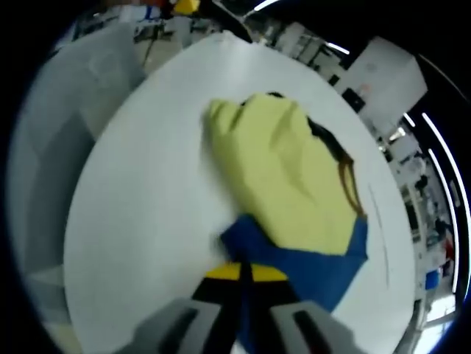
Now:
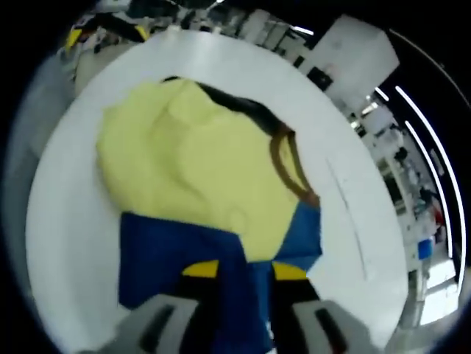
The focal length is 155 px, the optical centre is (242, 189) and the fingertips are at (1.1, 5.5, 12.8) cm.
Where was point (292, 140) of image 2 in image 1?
[351, 167]
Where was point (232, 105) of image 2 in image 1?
[313, 129]
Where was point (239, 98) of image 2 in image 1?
[316, 123]
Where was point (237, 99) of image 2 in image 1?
[314, 124]
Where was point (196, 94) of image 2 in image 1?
[301, 114]
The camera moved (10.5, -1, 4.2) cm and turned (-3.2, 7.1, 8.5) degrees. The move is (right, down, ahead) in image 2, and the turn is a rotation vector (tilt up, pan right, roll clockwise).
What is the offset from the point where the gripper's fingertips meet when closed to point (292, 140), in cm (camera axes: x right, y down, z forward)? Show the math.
Match in image 1: (351, 167)
Lens distortion: too large to triangulate
Estimated depth ≈ 26.2 cm
Right of the camera ≈ 9.2 cm
Down from the camera ≈ -9.0 cm
From the fingertips = (right, down, depth) - fingertips = (9.2, -9.0, 26.2) - (1.1, 5.5, 12.8) = (8.1, -14.5, 13.4) cm
Is that point where the fingertips would close? no
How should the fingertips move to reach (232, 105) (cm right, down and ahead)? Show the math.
Match in image 1: (313, 129)
Lens distortion: too large to triangulate
Estimated depth ≈ 24.2 cm
Right of the camera ≈ -1.6 cm
Down from the camera ≈ -14.7 cm
From the fingertips = (right, down, depth) - fingertips = (-1.6, -14.7, 24.2) - (1.1, 5.5, 12.8) = (-2.7, -20.2, 11.4) cm
Is that point where the fingertips would close? no
